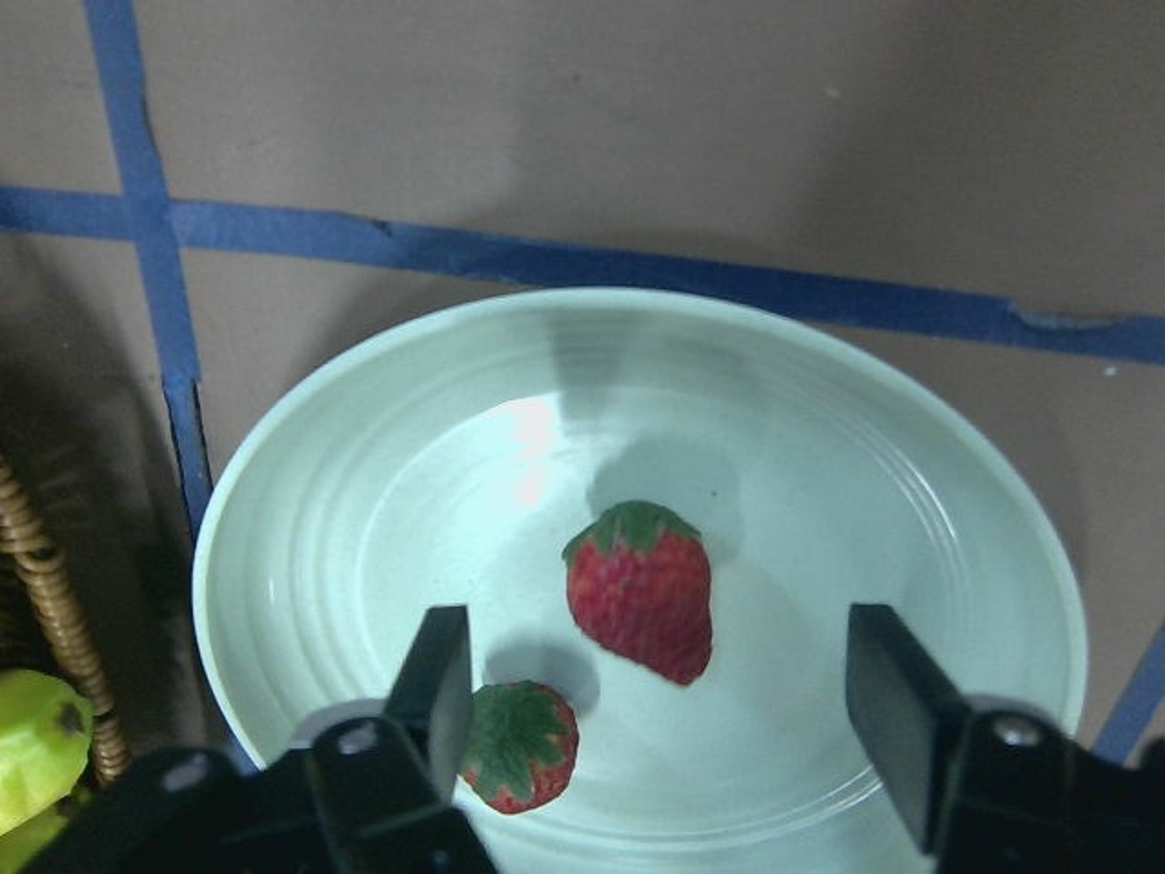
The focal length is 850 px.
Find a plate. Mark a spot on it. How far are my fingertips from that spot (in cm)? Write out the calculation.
Where the fingertips would meet: at (657, 641), depth ~ 15.9 cm
Plate: at (426, 472), depth ~ 18.8 cm
Forward = object depth - fingertip depth = 18.8 - 15.9 = 2.9 cm
Right of the fingertips ~ -4.9 cm
Down from the fingertips ~ -3.0 cm
Straight-line distance = sqrt(forward**2 + right**2 + down**2) = sqrt(2.9**2 + (-4.9)**2 + (-3.0)**2) = 6.4 cm
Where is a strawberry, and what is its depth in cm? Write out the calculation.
Location: (638, 563)
Edges: (634, 501), (639, 663)
Size in the image = sqrt((639 - 634)**2 + (663 - 501)**2) = 162 px
Physical size ~ 3.5 cm
Depth = focal length * physical size / size in the image = 850 * 3.5 / 162 = 18.4 cm
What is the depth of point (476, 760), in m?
0.204
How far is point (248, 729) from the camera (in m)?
0.213
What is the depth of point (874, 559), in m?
0.187
